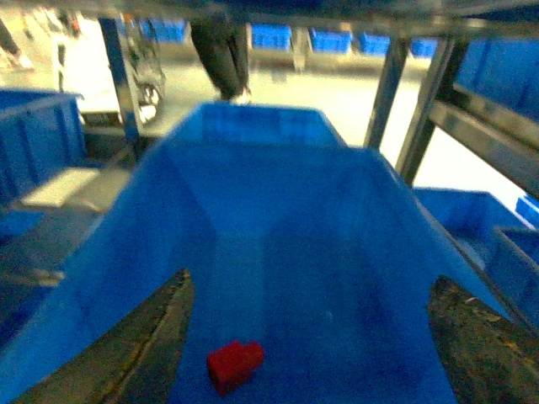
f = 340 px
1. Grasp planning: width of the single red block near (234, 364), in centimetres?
5.8 cm
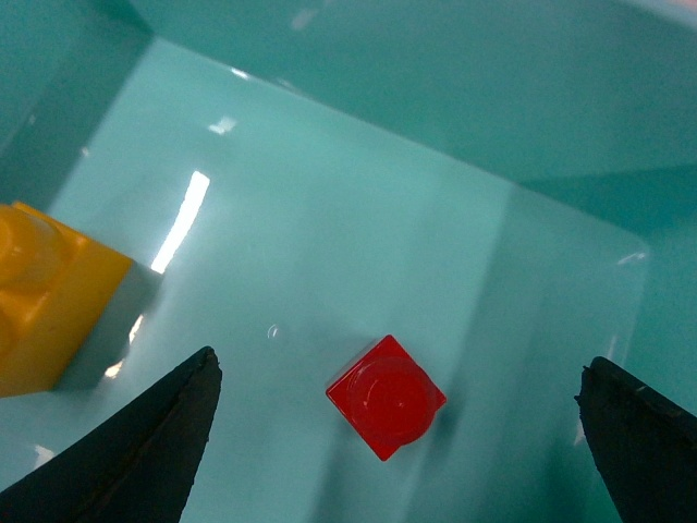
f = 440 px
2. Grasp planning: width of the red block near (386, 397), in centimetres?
2.7 cm
